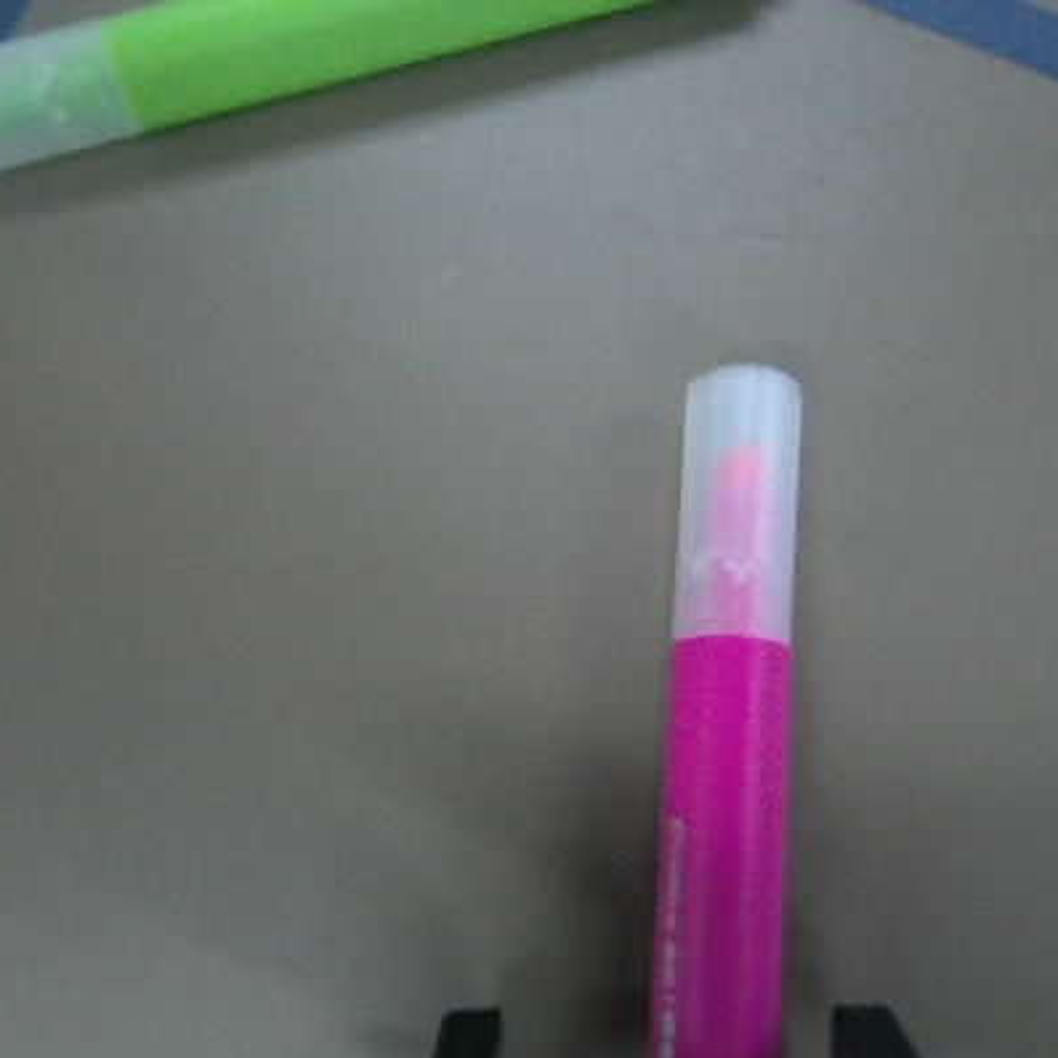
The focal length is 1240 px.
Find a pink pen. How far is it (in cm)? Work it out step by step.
Position in the image: (721, 878)
Edges: (659, 819), (784, 824)
Size in pixels = √((784 - 659)² + (824 - 819)²) = 125 px
True size ≈ 1.6 cm
Distance from the camera = focal length · true size / size in pixels = 1240 · 1.6 / 125 = 15.9 cm
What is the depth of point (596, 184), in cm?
17.7
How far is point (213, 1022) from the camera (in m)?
0.158
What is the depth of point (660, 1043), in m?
0.152
